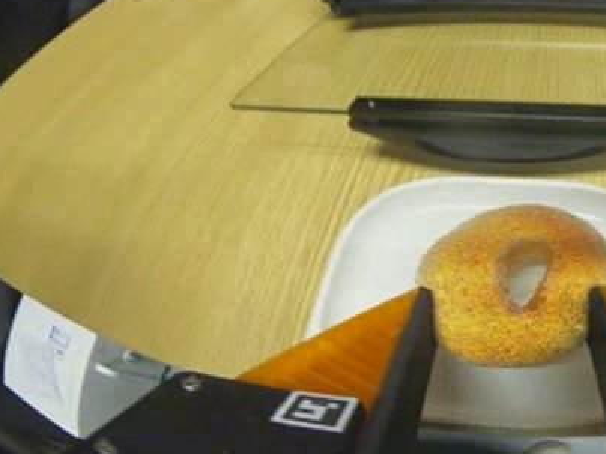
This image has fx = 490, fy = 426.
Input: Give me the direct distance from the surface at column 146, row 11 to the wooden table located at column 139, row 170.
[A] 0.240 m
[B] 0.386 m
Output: B
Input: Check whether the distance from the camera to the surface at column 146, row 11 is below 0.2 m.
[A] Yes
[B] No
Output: B
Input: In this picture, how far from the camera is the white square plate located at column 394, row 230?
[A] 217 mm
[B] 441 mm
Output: A
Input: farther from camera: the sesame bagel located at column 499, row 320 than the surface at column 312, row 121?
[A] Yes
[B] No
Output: B
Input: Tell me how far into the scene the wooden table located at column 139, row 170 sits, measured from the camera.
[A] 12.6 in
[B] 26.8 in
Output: A
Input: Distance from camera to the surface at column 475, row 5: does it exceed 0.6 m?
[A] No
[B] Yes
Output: A
